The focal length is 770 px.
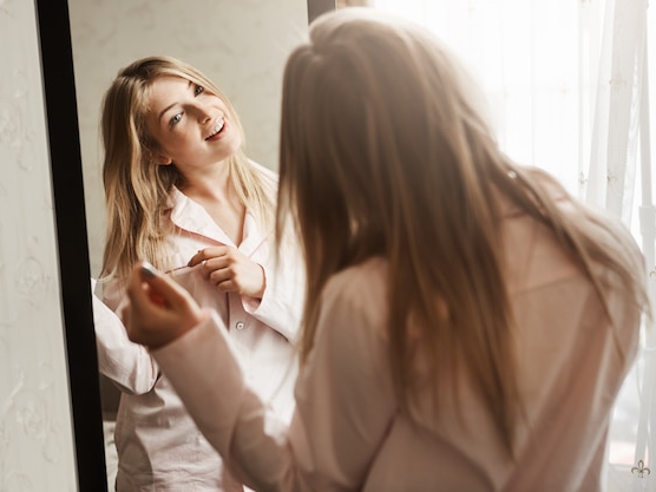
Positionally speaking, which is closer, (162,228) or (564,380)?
(564,380)

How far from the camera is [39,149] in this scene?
1.29 m

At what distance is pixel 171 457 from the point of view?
1176 mm

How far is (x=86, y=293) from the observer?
1265 millimetres

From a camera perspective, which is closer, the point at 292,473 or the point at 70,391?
the point at 292,473

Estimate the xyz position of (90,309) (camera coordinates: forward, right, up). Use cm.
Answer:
(127, -39, -11)

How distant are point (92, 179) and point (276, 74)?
1.18 feet

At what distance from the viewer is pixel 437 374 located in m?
0.90

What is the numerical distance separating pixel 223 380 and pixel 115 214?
1.23ft

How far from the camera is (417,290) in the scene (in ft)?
2.94

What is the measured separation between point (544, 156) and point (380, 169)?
29 centimetres

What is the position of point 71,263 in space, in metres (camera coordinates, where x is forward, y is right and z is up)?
(1.28, -0.43, -0.03)

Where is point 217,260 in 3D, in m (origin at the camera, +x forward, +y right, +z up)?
(1.11, -0.16, -0.02)

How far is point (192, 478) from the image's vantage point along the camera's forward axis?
117 centimetres

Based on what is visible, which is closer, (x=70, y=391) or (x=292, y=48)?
(x=292, y=48)

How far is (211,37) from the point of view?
1125mm

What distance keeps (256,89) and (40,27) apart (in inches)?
15.8

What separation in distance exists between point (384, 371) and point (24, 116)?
0.77 m

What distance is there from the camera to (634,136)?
3.58ft

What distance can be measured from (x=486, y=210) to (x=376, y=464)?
326 millimetres

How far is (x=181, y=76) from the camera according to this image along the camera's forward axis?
112 centimetres
